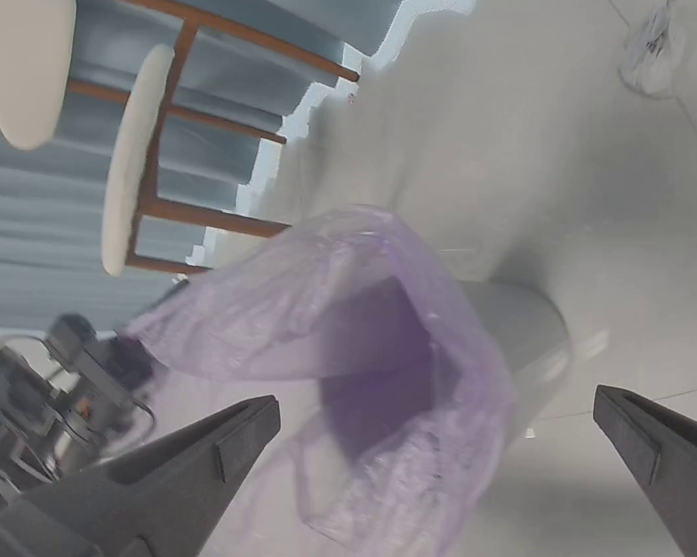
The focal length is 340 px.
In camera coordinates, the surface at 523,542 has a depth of 41.4 cm.
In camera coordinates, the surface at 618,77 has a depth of 30.0 cm.
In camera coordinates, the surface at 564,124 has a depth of 36.9 cm.
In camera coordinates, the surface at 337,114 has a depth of 79.2 cm.
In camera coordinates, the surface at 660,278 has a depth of 28.3 cm.
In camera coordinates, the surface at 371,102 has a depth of 69.5 cm.
